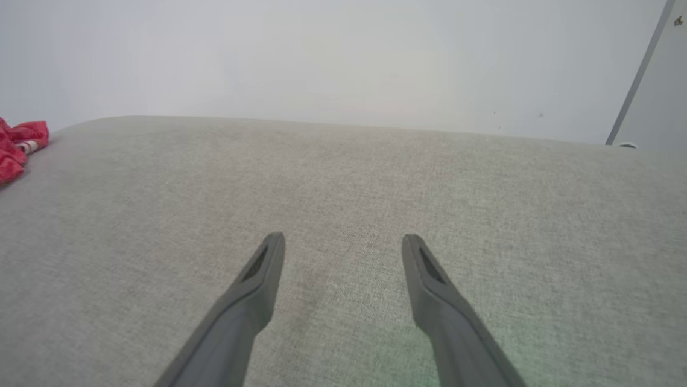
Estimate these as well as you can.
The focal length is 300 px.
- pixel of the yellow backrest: Not in the image
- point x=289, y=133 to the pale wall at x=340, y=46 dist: 25.3 cm
